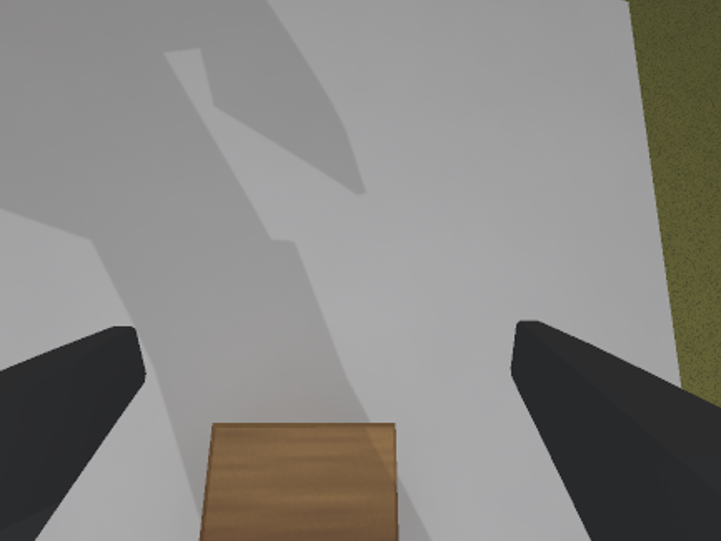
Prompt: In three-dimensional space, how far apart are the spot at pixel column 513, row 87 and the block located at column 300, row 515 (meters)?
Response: 0.213 m

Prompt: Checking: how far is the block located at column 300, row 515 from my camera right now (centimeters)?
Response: 9.0 cm

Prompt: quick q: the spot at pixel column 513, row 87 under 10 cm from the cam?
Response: nope

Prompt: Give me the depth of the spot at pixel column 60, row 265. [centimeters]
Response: 14.2 cm

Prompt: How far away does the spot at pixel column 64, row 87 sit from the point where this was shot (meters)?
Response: 0.167 m

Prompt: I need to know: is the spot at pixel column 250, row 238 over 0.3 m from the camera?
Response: nope

